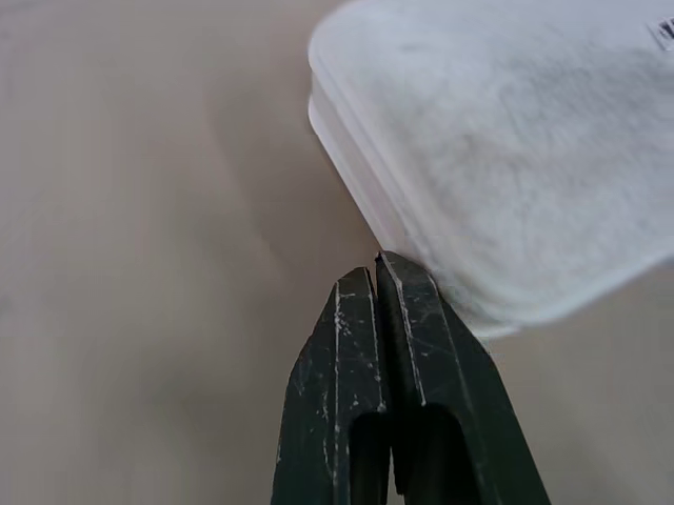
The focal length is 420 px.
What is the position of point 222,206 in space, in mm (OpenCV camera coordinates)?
(-32, -13, 118)

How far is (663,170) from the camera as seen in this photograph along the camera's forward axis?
8.7cm

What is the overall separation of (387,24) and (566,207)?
0.062 meters

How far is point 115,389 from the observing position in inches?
3.74

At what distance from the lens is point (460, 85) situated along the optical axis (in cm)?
9.4

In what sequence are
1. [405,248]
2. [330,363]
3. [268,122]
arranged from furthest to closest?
[268,122]
[405,248]
[330,363]

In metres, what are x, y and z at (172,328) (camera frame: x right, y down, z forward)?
(-0.041, 0.019, 0.102)

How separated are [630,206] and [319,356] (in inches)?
2.78

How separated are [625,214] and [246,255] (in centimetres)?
8.8

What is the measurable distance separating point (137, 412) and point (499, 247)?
0.279 ft

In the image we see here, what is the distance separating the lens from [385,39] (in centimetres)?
10.1

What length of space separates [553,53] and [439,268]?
64 mm

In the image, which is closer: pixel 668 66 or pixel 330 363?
pixel 330 363

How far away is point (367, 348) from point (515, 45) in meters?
0.083

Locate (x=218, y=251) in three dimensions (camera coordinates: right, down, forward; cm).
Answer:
(-3.2, 0.0, 11.2)

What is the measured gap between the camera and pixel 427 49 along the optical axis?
9.9 centimetres

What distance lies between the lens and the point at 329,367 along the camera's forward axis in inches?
2.43

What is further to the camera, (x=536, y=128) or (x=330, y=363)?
(x=536, y=128)

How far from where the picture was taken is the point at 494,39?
0.327 feet

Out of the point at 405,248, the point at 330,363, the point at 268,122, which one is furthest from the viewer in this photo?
the point at 268,122

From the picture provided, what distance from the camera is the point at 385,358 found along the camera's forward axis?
66 mm

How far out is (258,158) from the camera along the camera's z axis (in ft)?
0.403
